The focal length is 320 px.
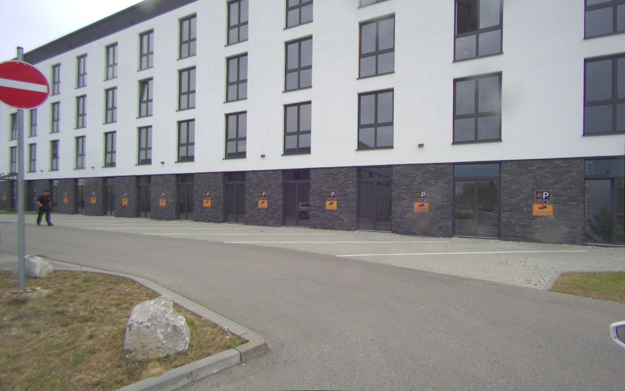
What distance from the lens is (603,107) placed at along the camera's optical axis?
36.1ft

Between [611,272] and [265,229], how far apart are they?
11.0 m

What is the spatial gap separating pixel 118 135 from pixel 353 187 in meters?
18.6

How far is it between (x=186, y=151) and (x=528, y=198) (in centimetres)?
1832

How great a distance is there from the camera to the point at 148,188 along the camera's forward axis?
21.9 m

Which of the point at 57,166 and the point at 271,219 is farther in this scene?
the point at 57,166

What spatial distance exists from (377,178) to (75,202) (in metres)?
25.7

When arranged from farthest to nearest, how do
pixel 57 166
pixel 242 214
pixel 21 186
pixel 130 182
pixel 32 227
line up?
pixel 21 186 > pixel 57 166 > pixel 130 182 > pixel 242 214 > pixel 32 227

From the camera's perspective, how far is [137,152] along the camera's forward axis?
74.1 feet

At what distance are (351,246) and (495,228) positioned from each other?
634cm

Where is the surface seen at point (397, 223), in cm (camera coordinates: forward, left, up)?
(1378, -357, -106)

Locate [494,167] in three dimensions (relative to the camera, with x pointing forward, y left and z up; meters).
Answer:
(12.25, -6.87, 1.10)

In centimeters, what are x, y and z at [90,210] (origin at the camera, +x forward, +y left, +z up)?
(2493, 1745, -94)

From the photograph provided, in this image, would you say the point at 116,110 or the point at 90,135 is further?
the point at 90,135

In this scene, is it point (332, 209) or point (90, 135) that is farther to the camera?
point (90, 135)

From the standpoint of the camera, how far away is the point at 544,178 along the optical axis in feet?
37.4

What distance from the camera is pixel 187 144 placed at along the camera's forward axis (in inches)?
805

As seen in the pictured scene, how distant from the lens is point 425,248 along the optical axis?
9031 millimetres

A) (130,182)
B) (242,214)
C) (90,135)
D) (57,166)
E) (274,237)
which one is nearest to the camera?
(274,237)

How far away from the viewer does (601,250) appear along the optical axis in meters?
9.36

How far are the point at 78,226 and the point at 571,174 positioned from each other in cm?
1964

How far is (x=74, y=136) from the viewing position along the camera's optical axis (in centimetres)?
2633

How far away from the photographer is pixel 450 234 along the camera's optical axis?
42.0 ft
